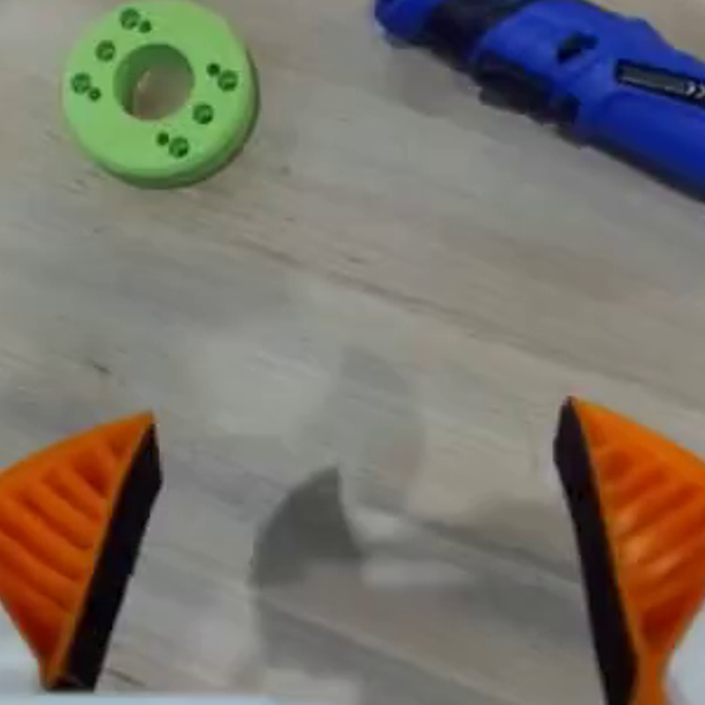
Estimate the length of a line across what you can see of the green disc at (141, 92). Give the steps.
Physical span ≈ 9.1 cm
Edges: (64, 92), (256, 92)
Apparent span = 256 − 64 = 192 px
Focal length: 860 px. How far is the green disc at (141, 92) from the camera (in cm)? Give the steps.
Distance = focal length × physical span / apparent span = 860 × 9.1 / 192 = 40.8 cm
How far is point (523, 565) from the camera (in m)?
0.376
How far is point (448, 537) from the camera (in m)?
0.380
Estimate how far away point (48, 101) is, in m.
0.425
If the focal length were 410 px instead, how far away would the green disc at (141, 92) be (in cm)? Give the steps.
Distance = focal length × physical span / apparent span = 410 × 9.1 / 192 = 19.4 cm
